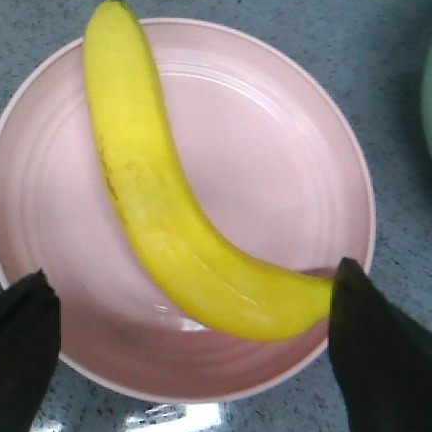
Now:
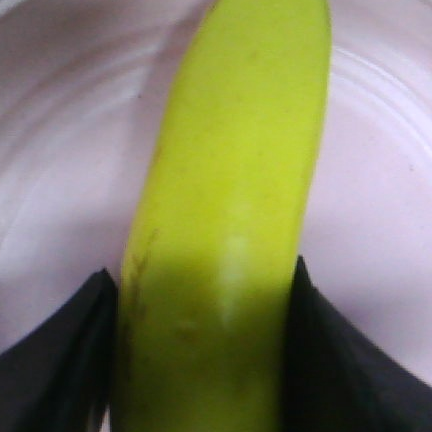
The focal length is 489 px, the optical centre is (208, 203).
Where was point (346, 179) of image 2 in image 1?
[228, 128]
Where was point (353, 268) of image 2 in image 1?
[238, 171]
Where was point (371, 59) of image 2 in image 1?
[229, 69]
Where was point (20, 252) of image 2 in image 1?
[68, 169]
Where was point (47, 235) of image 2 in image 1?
[80, 161]
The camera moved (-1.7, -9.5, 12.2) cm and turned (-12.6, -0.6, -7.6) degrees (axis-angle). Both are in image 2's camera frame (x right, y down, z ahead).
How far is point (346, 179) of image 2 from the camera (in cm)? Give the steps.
Match in image 1: (228, 128)
Lens distortion: small
Without the rotation = (228, 128) rotated by (12.6, 0.6, 7.6) degrees = (252, 16)
Disparity in y = 16 − 179 = -163 px
Pixels from centre = 16 − 203 = -187 px
Depth = (focal length × move down − pixels from centre × move ahead) ÷ disparity = (489 × (-9.5) − (-187) × 12.2) ÷ (-163) = (-4645.5 − (-2281.4)) ÷ (-163) = -2364.1 ÷ (-163) = 14.5 cm
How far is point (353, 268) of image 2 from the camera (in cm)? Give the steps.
Match in image 1: (238, 171)
Lens distortion: small
Without the rotation = (238, 171) rotated by (12.6, 0.6, 7.6) degrees = (256, 65)
Disparity in y = 65 − 268 = -203 px
Pixels from centre = 65 − 203 = -138 px
Depth = (focal length × move down − pixels from centre × move ahead) ÷ disparity = (489 × (-9.5) − (-138) × 12.2) ÷ (-203) = (-4645.5 − (-1683.6)) ÷ (-203) = -2961.9 ÷ (-203) = 14.6 cm
